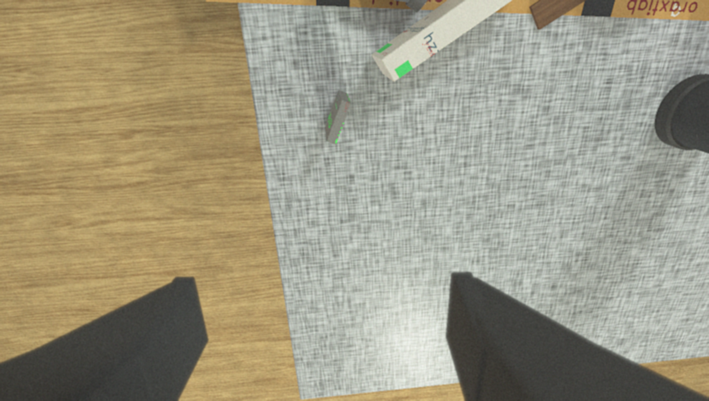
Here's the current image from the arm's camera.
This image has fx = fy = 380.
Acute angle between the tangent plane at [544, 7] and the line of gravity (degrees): 90°
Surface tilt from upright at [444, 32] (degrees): 90°
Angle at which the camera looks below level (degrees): 65°
